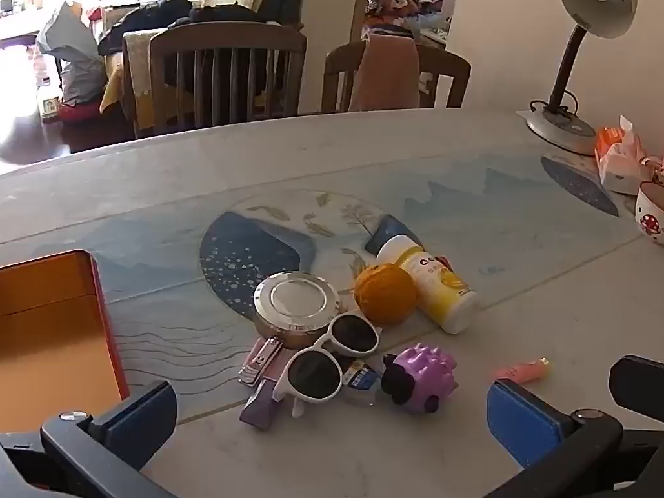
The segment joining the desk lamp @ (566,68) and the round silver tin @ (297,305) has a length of 81.3 cm.
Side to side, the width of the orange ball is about 5.3 cm.
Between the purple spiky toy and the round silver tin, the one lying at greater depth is the round silver tin.
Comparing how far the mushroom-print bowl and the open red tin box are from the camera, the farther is the mushroom-print bowl.
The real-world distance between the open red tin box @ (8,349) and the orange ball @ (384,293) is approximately 33.9 cm.
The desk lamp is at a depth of 85.4 cm.
